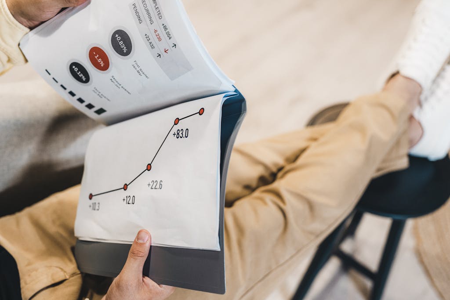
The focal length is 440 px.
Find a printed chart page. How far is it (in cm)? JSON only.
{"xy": [155, 178], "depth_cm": 61.7}
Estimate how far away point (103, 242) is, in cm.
69.0
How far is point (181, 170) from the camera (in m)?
0.589
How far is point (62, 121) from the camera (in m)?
0.815
